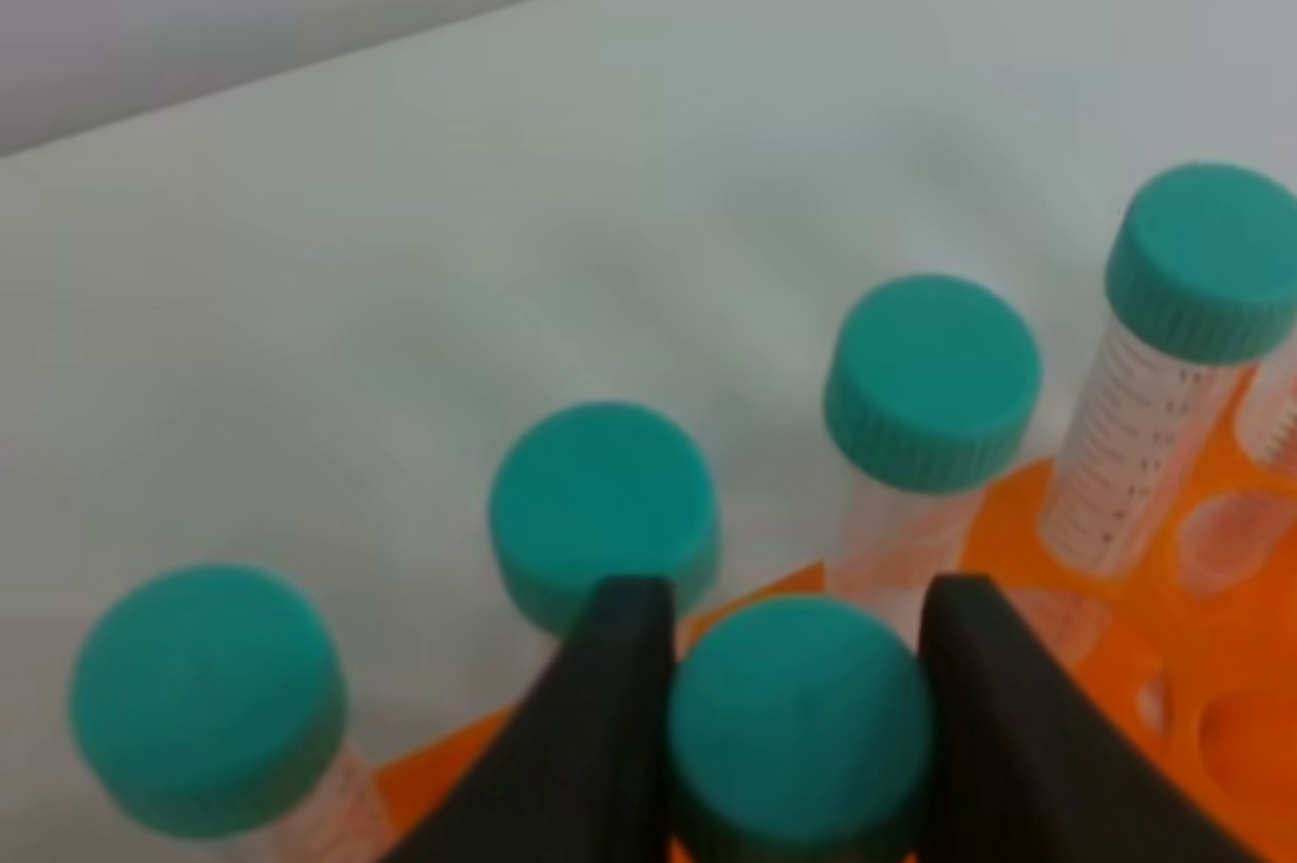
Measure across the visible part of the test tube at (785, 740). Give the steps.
Physical size ≈ 1.9 cm
Opposite edges: (670, 740), (931, 740)
Apparent size = 931 - 670 = 261 px
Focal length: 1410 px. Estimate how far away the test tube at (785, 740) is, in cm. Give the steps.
Distance = focal length * physical size / apparent size = 1410 * 1.9 / 261 = 10.3 cm
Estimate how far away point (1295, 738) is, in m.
0.200
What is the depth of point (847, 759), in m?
0.102
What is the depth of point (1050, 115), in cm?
32.8
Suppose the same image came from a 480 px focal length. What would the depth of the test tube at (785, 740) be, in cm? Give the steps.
Distance = focal length * physical size / apparent size = 480 * 1.9 / 261 = 3.5 cm
